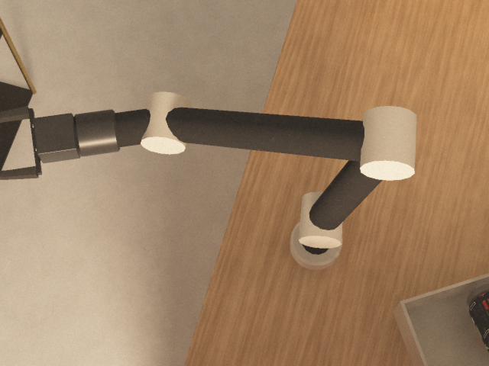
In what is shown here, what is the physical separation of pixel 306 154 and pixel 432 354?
0.49m

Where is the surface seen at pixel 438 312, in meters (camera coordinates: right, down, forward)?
(0.314, 0.209, 1.512)

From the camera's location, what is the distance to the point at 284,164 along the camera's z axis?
5.256 ft

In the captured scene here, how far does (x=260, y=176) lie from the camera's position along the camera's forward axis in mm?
1595

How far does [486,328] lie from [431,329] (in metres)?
0.13

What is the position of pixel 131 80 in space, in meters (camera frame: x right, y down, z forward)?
(-0.291, -0.264, 2.407)

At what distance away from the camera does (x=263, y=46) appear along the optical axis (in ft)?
8.00

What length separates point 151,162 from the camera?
7.645 ft

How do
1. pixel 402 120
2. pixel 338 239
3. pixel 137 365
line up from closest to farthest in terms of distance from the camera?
pixel 402 120 → pixel 338 239 → pixel 137 365

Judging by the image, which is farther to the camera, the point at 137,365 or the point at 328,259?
the point at 137,365

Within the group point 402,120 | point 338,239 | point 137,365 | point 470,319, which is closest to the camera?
point 402,120

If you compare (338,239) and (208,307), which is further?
(208,307)

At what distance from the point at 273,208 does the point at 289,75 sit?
0.824ft

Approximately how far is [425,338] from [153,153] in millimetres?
1038

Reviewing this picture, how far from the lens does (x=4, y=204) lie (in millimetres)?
2293

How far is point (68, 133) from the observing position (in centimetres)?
129.7

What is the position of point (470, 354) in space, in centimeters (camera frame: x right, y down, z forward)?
(35.9, 27.3, 148.9)

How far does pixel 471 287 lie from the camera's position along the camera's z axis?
4.945 feet

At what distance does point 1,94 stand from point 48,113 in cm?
13.3

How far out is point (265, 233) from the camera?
1560 mm

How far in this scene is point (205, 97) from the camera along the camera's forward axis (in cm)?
239.0

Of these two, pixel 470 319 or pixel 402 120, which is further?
pixel 470 319

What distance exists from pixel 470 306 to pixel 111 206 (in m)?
1.10
